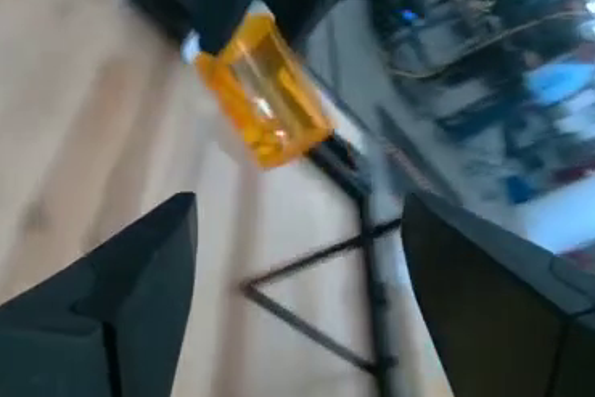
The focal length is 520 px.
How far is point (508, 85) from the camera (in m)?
4.759
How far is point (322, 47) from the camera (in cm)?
365.9
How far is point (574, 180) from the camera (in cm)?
470.3
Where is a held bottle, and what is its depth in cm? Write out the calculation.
Pixel: (269, 89)
Endpoints: (223, 114), (301, 69)
Size in the image = sqrt((301 - 223)^2 + (114 - 69)^2) = 90 px
True size ≈ 4.1 cm
Distance = focal length * true size / size in the image = 520 * 4.1 / 90 = 23.7 cm
